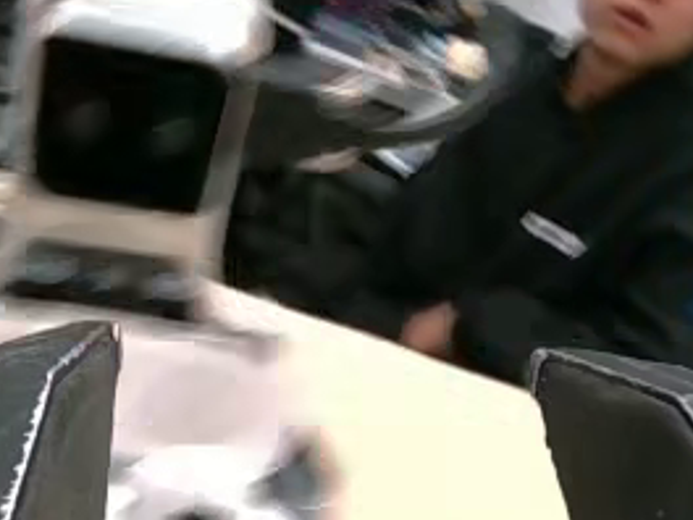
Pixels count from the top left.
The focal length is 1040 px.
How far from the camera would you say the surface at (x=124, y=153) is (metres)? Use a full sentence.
The camera is separated from the surface at (x=124, y=153) by 0.207 m.
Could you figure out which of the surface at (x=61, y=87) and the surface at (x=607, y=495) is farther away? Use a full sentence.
Of the surface at (x=61, y=87) and the surface at (x=607, y=495), the more distant from the viewpoint is the surface at (x=61, y=87).
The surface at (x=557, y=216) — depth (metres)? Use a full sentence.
The surface at (x=557, y=216) sits 1.164 m from the camera.
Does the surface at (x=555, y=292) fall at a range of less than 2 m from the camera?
yes
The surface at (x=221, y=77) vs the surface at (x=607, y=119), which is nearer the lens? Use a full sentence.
Between the surface at (x=221, y=77) and the surface at (x=607, y=119), the lens is nearest to the surface at (x=221, y=77).
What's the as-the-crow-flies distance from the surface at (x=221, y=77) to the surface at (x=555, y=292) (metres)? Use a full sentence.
The segment joining the surface at (x=221, y=77) and the surface at (x=555, y=292) has a length of 0.969 m.
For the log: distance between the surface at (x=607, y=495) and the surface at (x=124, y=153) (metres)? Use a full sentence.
The vector from the surface at (x=607, y=495) to the surface at (x=124, y=153) has a length of 0.141 m.
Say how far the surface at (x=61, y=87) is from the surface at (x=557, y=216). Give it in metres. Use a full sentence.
The straight-line distance between the surface at (x=61, y=87) and the surface at (x=557, y=216) is 1.008 m.
